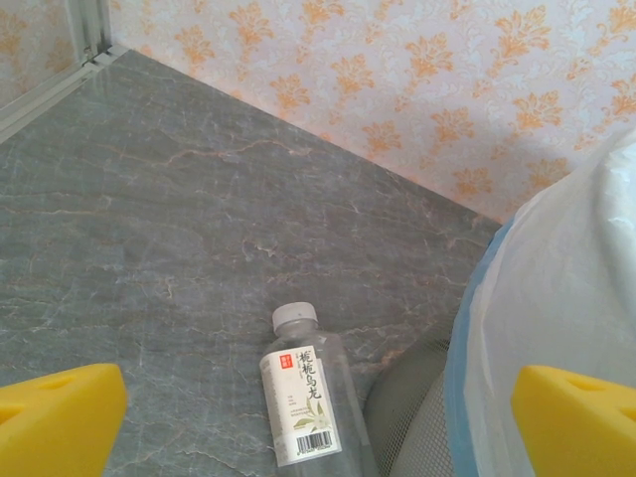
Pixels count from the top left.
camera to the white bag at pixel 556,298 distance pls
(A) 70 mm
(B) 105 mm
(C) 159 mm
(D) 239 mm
C
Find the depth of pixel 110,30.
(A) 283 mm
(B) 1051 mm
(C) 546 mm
C
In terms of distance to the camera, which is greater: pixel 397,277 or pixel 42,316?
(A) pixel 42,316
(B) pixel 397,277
B
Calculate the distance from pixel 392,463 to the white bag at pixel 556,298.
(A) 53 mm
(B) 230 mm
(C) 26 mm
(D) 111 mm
B
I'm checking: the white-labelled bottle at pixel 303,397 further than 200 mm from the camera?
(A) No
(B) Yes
B
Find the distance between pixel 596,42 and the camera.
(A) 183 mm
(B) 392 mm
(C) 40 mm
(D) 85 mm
B
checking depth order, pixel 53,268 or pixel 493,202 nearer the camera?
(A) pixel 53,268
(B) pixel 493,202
A
